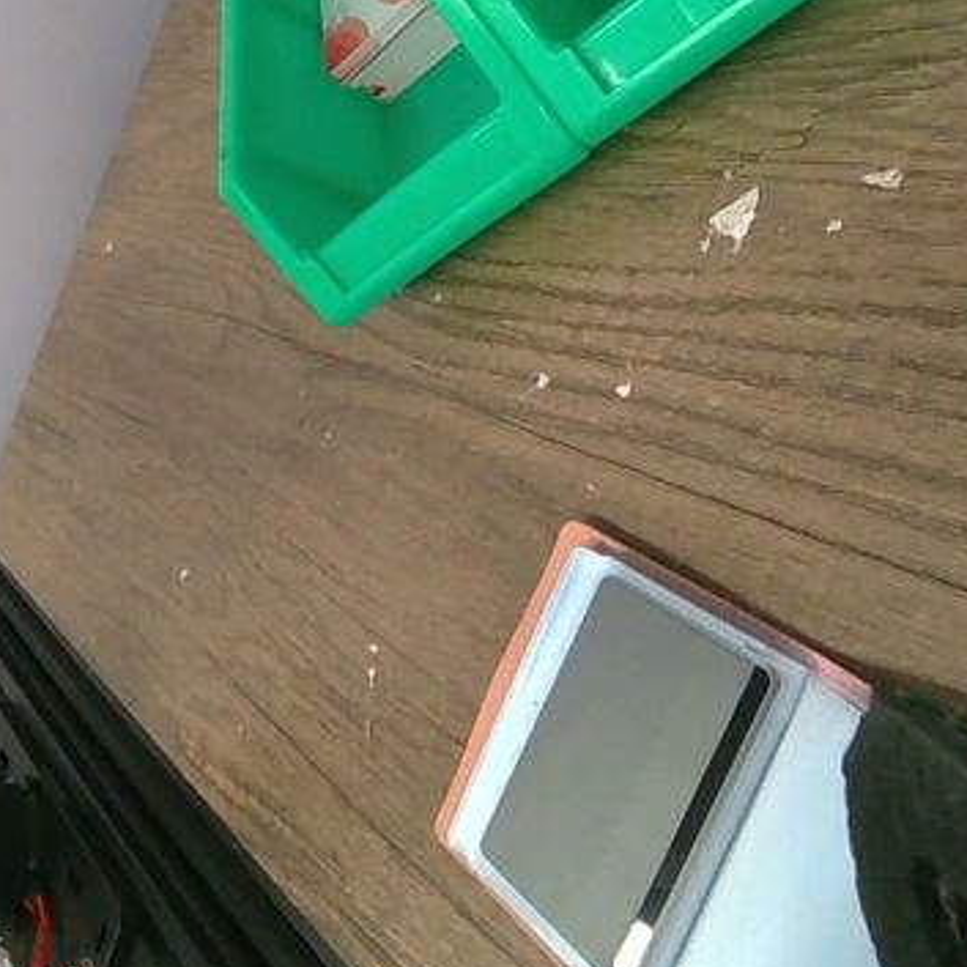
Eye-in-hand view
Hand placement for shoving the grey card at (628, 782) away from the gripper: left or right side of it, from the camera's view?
Left.

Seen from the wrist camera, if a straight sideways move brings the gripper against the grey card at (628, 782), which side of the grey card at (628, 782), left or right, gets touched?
Left.

